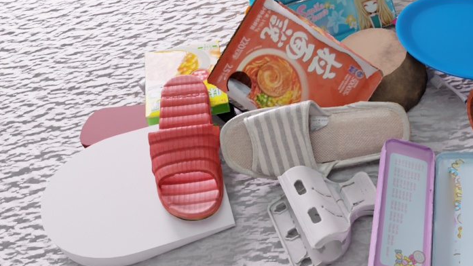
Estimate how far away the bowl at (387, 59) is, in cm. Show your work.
Opposite edges: (367, 28), (407, 111)
True size ≈ 14.3 cm
Size in pixels = √((407 - 367)² + (111 - 28)²) = 92 px
Focal length ≈ 620 px
Depth = focal length · true size / size in pixels = 620 · 14.3 / 92 = 96.4 cm
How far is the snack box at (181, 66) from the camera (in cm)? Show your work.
Opposite edges: (145, 112), (228, 98)
True size ≈ 14.1 cm
Size in pixels = √((228 - 145)² + (112 - 98)²) = 84 px
Depth = focal length · true size / size in pixels = 620 · 14.1 / 84 = 104.1 cm
